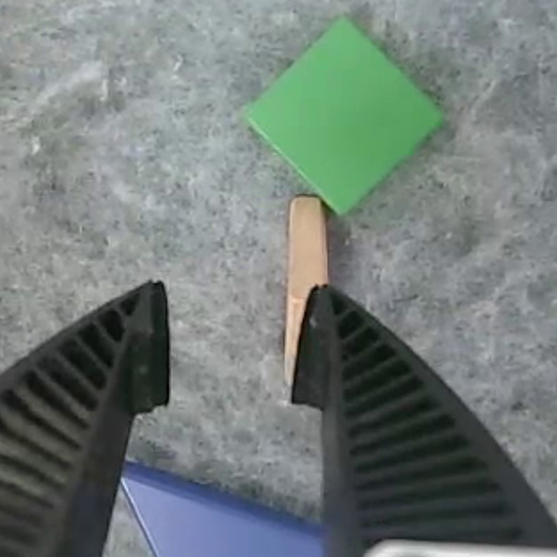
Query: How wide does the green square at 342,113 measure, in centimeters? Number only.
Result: 4
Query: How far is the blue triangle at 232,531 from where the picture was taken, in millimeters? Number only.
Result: 195
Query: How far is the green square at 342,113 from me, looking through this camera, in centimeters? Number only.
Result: 20
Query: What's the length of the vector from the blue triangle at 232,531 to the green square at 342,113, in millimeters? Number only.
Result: 105
